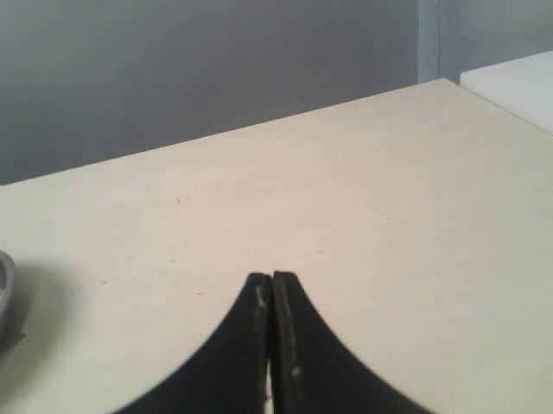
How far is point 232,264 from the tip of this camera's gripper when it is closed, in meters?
0.291

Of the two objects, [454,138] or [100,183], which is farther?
[100,183]

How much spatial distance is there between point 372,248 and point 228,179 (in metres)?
0.219

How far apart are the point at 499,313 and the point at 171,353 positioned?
0.813 feet

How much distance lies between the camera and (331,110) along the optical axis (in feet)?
2.106

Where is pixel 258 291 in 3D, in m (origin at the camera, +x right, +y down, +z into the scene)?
(-0.004, 0.024, 0.102)

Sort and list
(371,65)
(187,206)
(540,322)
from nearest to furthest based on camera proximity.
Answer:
(540,322) → (187,206) → (371,65)

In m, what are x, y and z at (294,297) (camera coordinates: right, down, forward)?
(0.004, 0.025, 0.100)

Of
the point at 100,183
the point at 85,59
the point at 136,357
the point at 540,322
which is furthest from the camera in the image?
the point at 85,59

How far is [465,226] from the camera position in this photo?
390 mm

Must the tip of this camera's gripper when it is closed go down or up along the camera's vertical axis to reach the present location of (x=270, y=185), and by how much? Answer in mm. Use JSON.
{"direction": "up", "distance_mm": 36}

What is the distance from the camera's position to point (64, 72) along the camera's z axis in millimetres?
721

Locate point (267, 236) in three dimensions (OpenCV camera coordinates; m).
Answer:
(-0.008, 0.049, 0.431)

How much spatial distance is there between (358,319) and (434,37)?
2.040ft

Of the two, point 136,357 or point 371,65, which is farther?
point 371,65

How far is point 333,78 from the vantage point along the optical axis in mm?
821

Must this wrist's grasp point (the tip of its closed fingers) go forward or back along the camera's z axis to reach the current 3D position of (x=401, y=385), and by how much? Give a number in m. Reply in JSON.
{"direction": "forward", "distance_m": 0.161}

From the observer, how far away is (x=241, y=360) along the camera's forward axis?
74 millimetres

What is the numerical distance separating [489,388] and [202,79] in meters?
0.657

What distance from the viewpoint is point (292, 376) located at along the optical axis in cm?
6.9

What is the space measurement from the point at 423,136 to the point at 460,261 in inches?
8.56

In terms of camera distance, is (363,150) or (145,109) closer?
(363,150)

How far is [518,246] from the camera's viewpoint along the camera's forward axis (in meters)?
0.359

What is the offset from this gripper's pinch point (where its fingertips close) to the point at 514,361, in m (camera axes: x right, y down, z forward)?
(0.156, 0.081, 0.159)

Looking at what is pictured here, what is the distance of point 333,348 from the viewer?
0.079 meters

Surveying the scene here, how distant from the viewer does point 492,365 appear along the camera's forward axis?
0.920ft

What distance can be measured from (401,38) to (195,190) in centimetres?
53.2
